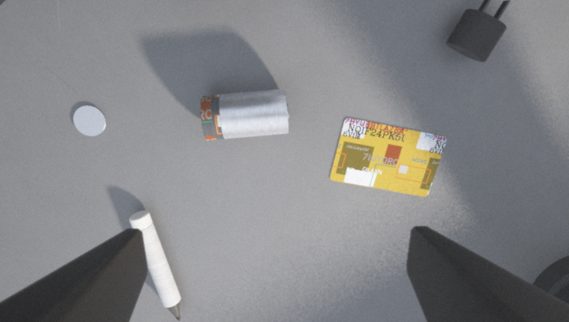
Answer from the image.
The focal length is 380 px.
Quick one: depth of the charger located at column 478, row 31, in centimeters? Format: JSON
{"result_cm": 26.5}
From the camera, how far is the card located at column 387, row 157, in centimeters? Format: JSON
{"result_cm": 31.5}
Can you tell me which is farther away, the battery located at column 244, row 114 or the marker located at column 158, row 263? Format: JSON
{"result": "marker"}
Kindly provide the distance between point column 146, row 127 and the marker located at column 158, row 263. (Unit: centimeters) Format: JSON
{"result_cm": 11.5}
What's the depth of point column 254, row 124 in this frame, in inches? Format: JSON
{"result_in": 10.6}
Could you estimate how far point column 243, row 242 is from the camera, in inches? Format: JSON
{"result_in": 13.1}
